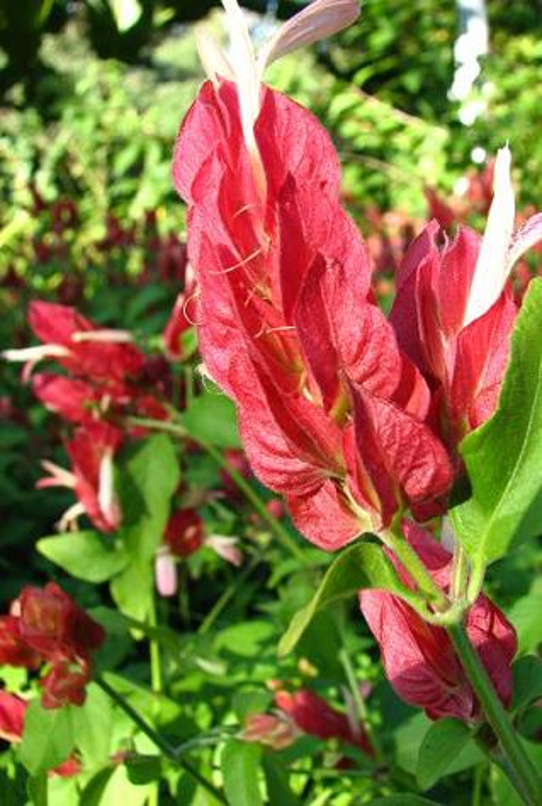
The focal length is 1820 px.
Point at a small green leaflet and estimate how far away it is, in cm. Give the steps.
Location: (347, 585)
Edge pixels: (279, 643), (386, 558)
Span in the image = √((386 − 279)² + (643 − 558)²) = 137 px
True span ≈ 1.9 cm
Distance = focal length × true span ÷ span in the image = 1820 × 1.9 ÷ 137 = 25.2 cm
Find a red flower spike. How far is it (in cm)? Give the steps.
Location: (299, 320)
Edge pixels: (218, 85), (374, 527)
Span in the image = √((374 − 218)² + (527 − 85)²) = 469 px
True span ≈ 6.4 cm
Distance = focal length × true span ÷ span in the image = 1820 × 6.4 ÷ 469 = 24.8 cm
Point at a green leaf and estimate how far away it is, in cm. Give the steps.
Location: (145, 522)
Edge pixels: (129, 614), (160, 434)
Span in the image = √((160 − 129)² + (614 − 434)²) = 183 px
True span ≈ 5.1 cm
Distance = focal length × true span ÷ span in the image = 1820 × 5.1 ÷ 183 = 50.7 cm
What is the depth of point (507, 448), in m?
0.26
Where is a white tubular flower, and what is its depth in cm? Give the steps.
Location: (493, 244)
Edge pixels: (476, 318), (508, 148)
Span in the image = √((508 − 476)² + (318 − 148)²) = 173 px
True span ≈ 2.4 cm
Distance = focal length × true span ÷ span in the image = 1820 × 2.4 ÷ 173 = 25.2 cm
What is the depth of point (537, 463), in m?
0.26
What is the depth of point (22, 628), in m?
0.38
